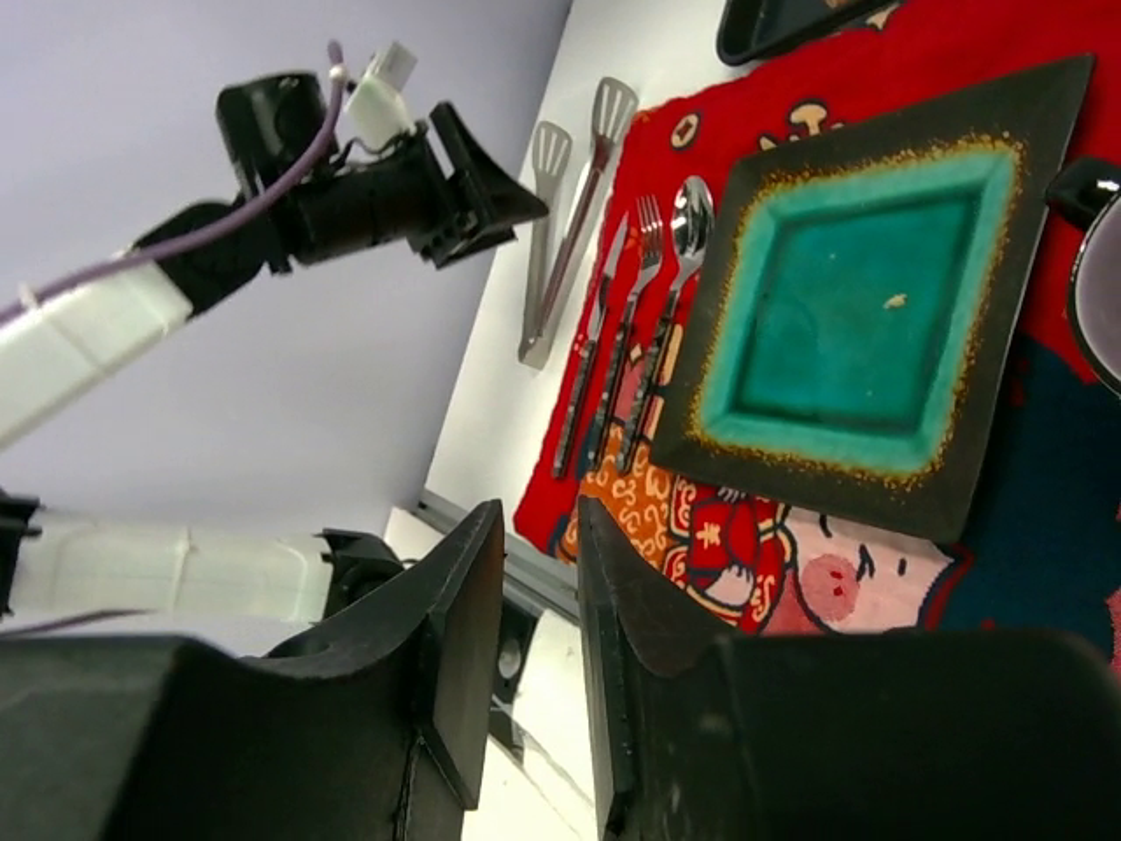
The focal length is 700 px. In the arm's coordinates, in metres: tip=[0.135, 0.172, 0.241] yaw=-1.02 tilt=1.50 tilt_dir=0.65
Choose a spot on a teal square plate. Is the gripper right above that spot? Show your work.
Teal square plate: at (838, 368)
Spot straight below the gripper: (1031, 656)
Offset right in the image ≈ -0.036 m
Offset up in the image ≈ 0.150 m
Image right, in the arm's axes = (cos(yaw), sin(yaw)) = (cos(-1.02), sin(-1.02)) = (0.523, -0.852)
Image up, in the arm's axes = (-sin(yaw), cos(yaw)) = (0.852, 0.523)
Move = offset right × image right + offset up × image up = -0.036 × (0.523, -0.852) + 0.150 × (0.852, 0.523) = (0.109, 0.109) m
New position = tip + move = (0.135, 0.172) + (0.109, 0.109) = (0.244, 0.281) m
Length of the move = √(0.109² + 0.109²) = 0.154 m
Lined up (within 0.02 m)? 0.154 ≥ 0.02, so no
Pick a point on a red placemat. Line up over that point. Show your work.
Red placemat: at (773, 568)
Spot straight below the gripper: (1031, 656)
Offset right in the image ≈ -0.102 m
Offset up in the image ≈ 0.066 m
Image right, in the arm's axes = (cos(yaw), sin(yaw)) = (cos(-1.02), sin(-1.02)) = (0.523, -0.852)
Image up, in the arm's axes = (-sin(yaw), cos(yaw)) = (0.852, 0.523)
Move = offset right × image right + offset up × image up = -0.102 × (0.523, -0.852) + 0.066 × (0.852, 0.523) = (0.003, 0.121) m
New position = tip + move = (0.135, 0.172) + (0.003, 0.121) = (0.138, 0.293) m
Length of the move = √(0.003² + 0.121²) = 0.121 m
Already lined up (within 0.02 m)? 0.121 ≥ 0.02, so no
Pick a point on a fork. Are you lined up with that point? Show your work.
Fork: at (652, 237)
Spot straight below the gripper: (1031, 656)
Offset right in the image ≈ -0.145 m
Offset up in the image ≈ 0.341 m
Image right, in the arm's axes = (cos(yaw), sin(yaw)) = (cos(-1.02), sin(-1.02)) = (0.523, -0.852)
Image up, in the arm's axes = (-sin(yaw), cos(yaw)) = (0.852, 0.523)
Move = offset right × image right + offset up × image up = -0.145 × (0.523, -0.852) + 0.341 × (0.852, 0.523) = (0.215, 0.302) m
New position = tip + move = (0.135, 0.172) + (0.215, 0.302) = (0.350, 0.474) m
Length of the move = √(0.215² + 0.302²) = 0.371 m
Lined up (within 0.02 m)? 0.371 ≥ 0.02, so no
